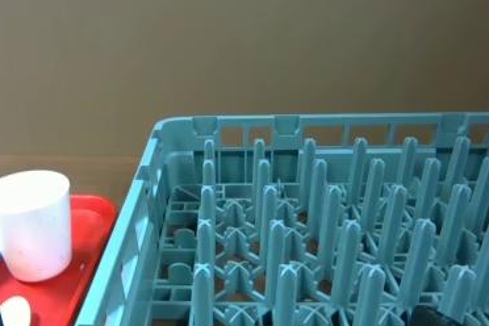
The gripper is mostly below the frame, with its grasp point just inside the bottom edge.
need to line the fingers up with the cup seen at x=28, y=196, which way, left or right?
1) right 2) left
-> 2
Need the left-right offset of the red tray seen at x=54, y=296 wrt the fingertips.
1) 128 mm to the right 2) 128 mm to the left
-> 2
Would the red tray seen at x=54, y=296 remain out ahead of the end effector after it moves 400 mm forward?
1) No 2) Yes
-> 1
Determine the axial distance between the fingertips and the cup seen at x=28, y=196.
1) 378 mm 2) 257 mm 3) 556 mm
-> 2
